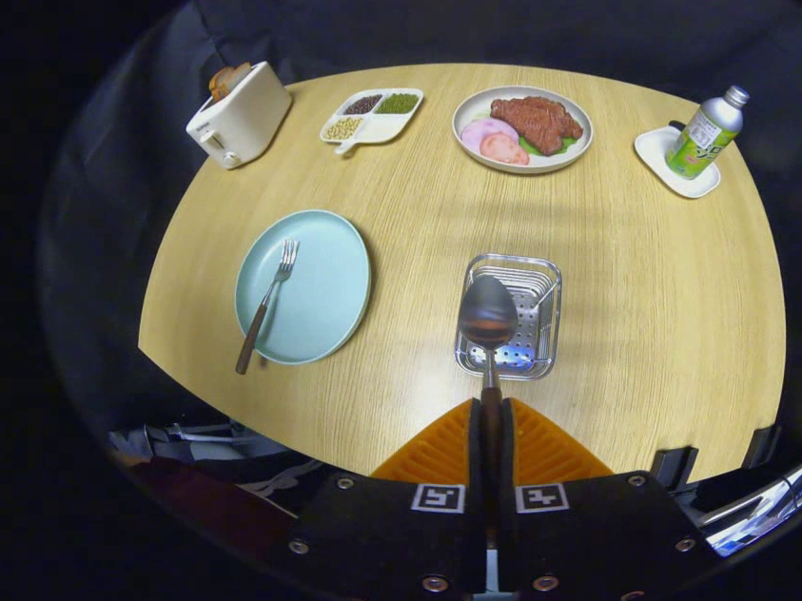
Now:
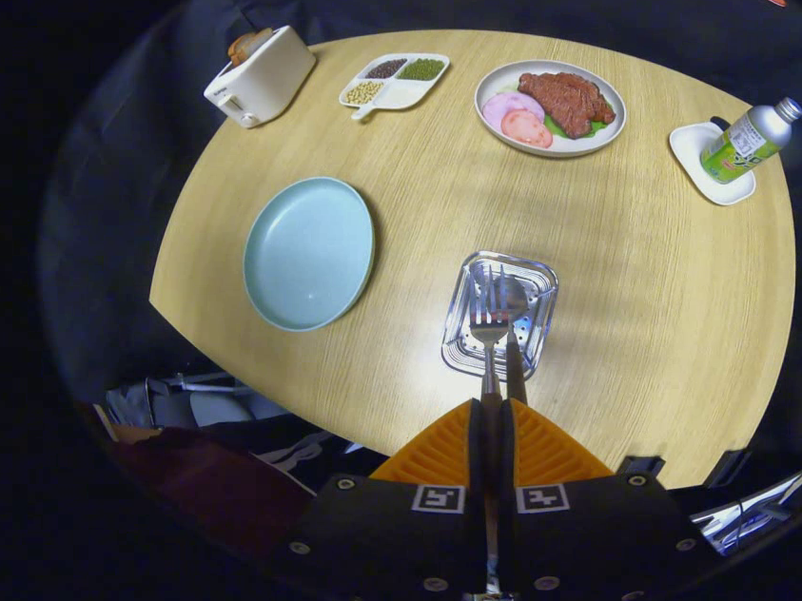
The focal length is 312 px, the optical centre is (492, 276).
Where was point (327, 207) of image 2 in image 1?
[319, 238]
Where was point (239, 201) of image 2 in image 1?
[226, 239]
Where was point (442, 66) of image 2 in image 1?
[417, 99]
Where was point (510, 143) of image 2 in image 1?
[490, 164]
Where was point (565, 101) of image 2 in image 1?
[536, 121]
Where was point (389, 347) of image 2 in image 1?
[396, 372]
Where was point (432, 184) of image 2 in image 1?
[420, 209]
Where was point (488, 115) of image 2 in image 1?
[467, 141]
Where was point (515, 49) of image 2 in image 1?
[482, 79]
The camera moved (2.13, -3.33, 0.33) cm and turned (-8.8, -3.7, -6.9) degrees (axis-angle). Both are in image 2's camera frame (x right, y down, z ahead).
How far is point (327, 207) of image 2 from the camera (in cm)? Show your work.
In image 1: (319, 238)
Lens distortion: too large to triangulate
Depth: about 34.5 cm
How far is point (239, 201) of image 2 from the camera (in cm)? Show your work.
In image 1: (226, 239)
Lens distortion: too large to triangulate
Depth: about 37.0 cm
